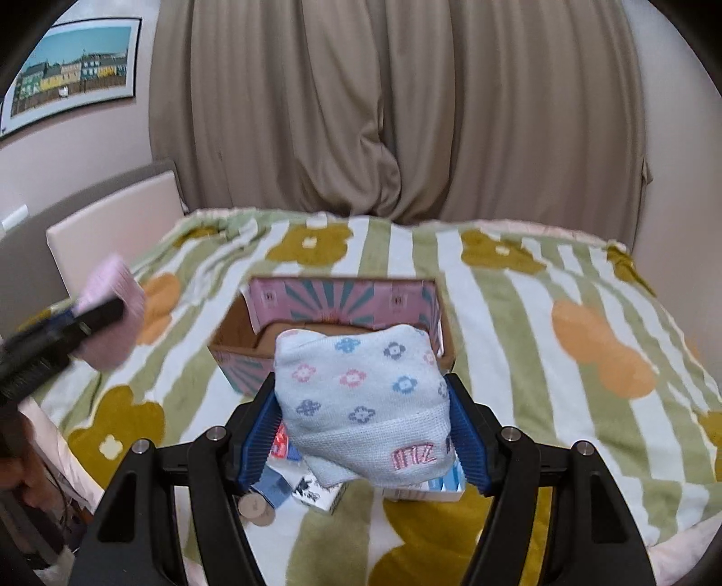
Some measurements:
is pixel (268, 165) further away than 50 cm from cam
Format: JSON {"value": true}
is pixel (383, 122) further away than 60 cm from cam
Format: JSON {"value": true}
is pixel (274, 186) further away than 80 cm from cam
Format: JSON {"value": true}
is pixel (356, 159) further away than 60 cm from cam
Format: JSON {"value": true}
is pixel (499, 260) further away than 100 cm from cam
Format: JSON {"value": false}
